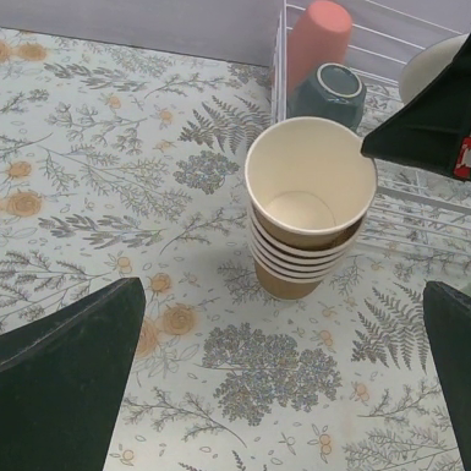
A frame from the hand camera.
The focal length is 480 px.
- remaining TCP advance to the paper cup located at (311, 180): 17.8 cm.
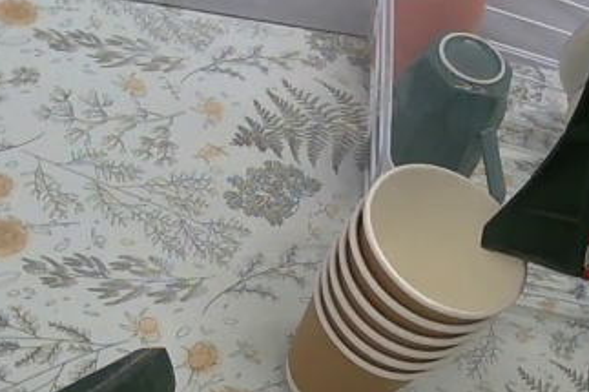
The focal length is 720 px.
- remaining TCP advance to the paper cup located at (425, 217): 16.8 cm.
